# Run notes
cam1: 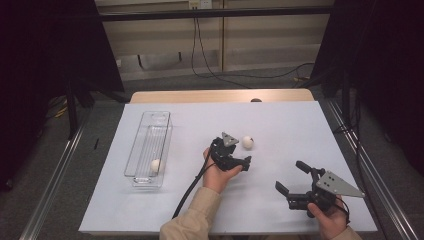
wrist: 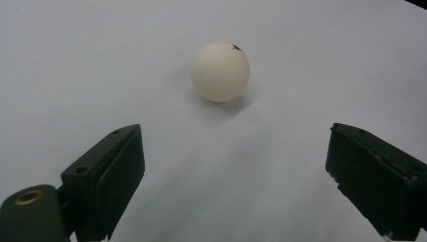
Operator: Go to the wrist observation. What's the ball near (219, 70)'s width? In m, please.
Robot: around 0.04 m
